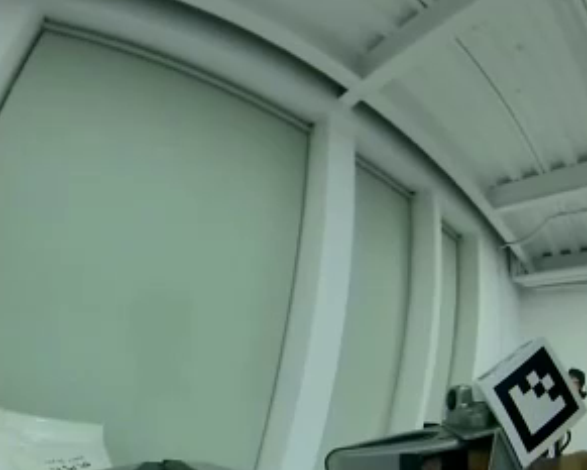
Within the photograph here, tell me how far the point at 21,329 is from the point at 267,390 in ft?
3.820

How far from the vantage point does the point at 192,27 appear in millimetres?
1464

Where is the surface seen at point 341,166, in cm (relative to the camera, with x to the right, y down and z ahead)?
(28.3, -39.3, 189.2)

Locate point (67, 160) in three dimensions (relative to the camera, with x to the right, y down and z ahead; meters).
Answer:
(-0.890, -0.366, 1.045)

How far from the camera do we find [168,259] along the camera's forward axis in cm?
122.5

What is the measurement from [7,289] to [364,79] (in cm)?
212.0

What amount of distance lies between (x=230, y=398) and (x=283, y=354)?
36.1 cm

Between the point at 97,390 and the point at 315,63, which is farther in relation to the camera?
the point at 315,63

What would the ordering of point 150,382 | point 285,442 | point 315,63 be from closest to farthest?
point 150,382, point 285,442, point 315,63

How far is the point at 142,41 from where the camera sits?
1.400 metres

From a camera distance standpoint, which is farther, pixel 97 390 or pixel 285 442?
pixel 285 442

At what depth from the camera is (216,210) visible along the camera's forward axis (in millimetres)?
1452

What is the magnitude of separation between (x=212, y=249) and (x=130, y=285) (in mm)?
428

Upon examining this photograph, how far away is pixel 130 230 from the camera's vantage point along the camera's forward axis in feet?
3.755

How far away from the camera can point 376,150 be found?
2.253m

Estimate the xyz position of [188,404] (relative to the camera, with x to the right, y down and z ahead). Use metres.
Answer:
(-0.406, 0.720, 1.113)

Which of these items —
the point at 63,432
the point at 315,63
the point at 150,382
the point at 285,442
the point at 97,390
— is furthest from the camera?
the point at 315,63

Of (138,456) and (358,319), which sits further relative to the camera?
(358,319)

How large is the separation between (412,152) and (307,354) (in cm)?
179.0

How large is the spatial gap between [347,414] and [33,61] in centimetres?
256.0

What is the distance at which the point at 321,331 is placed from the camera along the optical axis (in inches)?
58.33

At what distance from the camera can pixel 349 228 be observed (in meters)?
1.790

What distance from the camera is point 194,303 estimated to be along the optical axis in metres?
1.251
